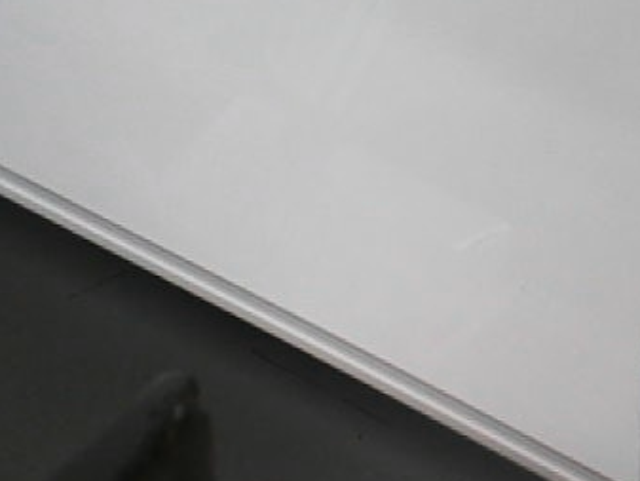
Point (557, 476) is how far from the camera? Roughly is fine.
0.47 meters
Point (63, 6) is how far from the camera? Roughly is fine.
0.49 meters
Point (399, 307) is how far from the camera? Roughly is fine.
0.48 meters
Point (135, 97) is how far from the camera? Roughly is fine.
0.49 meters
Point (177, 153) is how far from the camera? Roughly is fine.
0.49 meters
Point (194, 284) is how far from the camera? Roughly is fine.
0.52 meters
